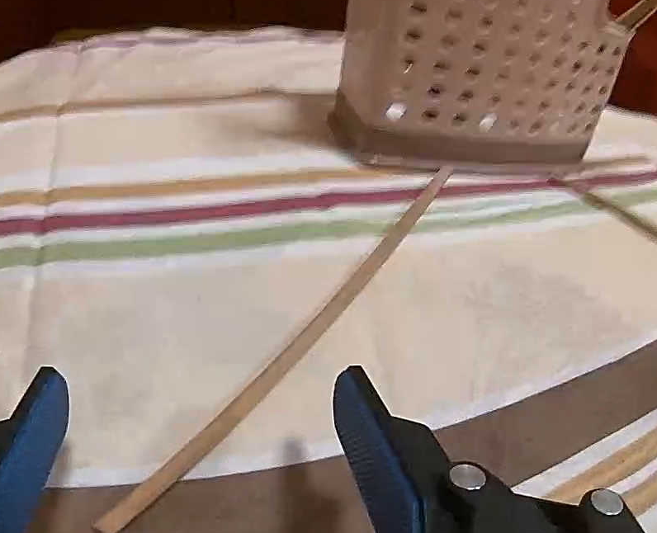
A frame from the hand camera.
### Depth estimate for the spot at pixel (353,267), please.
It's about 214 mm away.

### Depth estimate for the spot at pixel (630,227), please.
It's about 288 mm away.

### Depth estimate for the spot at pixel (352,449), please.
It's about 109 mm away.

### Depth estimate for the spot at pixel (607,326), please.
It's about 218 mm away.

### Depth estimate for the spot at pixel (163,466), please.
It's about 136 mm away.

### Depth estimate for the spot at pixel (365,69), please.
It's about 248 mm away.

